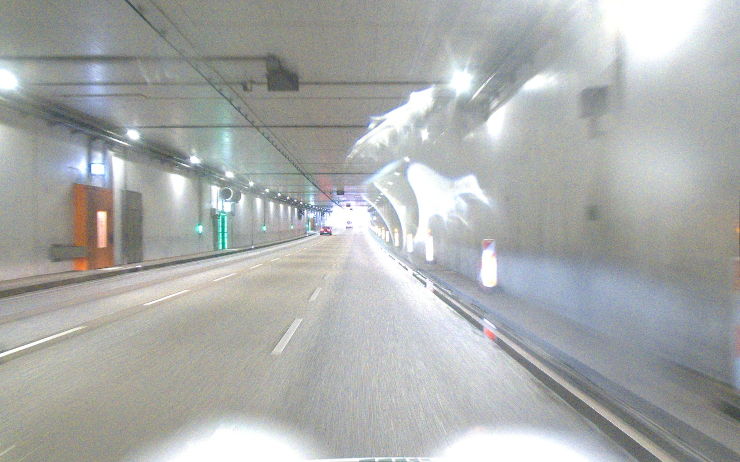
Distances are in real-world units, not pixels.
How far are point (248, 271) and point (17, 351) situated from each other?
48.7ft

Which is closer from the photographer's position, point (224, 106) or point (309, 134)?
point (224, 106)

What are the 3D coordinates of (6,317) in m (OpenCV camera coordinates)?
(-6.03, 1.40, 10.17)

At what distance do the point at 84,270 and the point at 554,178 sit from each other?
47.3 feet

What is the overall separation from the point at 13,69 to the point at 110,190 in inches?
302

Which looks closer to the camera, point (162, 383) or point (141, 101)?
point (162, 383)

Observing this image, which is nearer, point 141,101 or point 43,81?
point 43,81

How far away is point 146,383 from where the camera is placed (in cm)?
619

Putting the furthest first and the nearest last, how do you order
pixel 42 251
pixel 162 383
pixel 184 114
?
1. pixel 184 114
2. pixel 42 251
3. pixel 162 383

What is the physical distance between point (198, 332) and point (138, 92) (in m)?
10.2

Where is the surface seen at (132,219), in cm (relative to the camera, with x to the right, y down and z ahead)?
(-956, -30, 2441)

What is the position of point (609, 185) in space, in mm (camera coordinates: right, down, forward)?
(3152, -534, 8416)

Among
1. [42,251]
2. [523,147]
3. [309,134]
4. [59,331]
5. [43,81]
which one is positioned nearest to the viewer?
[59,331]

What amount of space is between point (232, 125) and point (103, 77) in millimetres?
7357

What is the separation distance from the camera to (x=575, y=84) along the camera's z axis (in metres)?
9.76

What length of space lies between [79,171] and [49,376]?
15607 millimetres

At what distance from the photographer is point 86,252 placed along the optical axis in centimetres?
1994

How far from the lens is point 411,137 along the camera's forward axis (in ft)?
83.0

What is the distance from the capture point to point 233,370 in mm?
6755

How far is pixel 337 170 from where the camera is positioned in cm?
3944

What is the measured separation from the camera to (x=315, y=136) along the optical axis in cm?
2485

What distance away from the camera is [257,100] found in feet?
59.1

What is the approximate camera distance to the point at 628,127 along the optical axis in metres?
7.84
